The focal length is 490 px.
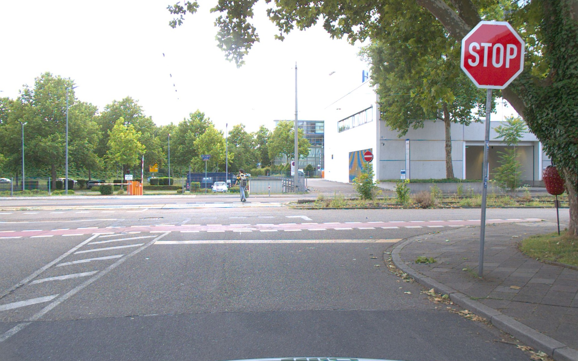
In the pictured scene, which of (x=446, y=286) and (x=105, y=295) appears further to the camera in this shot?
(x=446, y=286)

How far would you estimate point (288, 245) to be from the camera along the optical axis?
415 inches

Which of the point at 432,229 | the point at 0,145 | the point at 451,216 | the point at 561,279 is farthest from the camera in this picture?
the point at 0,145

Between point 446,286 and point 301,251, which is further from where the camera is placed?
point 301,251

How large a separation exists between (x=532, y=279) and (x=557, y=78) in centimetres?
386

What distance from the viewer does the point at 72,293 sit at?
20.2 feet

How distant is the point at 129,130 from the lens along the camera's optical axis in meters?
75.4

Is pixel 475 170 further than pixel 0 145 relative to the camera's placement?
No

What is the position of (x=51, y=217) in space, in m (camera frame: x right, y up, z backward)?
(-9.05, -1.42, -18.15)

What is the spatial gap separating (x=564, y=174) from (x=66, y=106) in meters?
76.7

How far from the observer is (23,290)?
6395mm

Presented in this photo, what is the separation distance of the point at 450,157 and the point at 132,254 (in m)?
35.7

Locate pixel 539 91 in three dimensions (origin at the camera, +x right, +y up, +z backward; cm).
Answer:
(446, 149, -882)

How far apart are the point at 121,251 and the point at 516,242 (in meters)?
8.03

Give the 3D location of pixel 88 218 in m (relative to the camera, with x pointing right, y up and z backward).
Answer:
(-7.28, -1.40, -17.28)

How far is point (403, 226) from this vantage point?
14.3 metres

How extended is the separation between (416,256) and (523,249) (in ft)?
6.31

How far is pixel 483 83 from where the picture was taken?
681 centimetres

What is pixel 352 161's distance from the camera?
53947 mm

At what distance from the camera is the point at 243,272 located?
763cm

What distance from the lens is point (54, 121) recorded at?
255ft

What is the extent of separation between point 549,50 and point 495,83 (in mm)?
2641

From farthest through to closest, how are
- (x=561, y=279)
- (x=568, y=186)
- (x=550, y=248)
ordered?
(x=568, y=186)
(x=550, y=248)
(x=561, y=279)
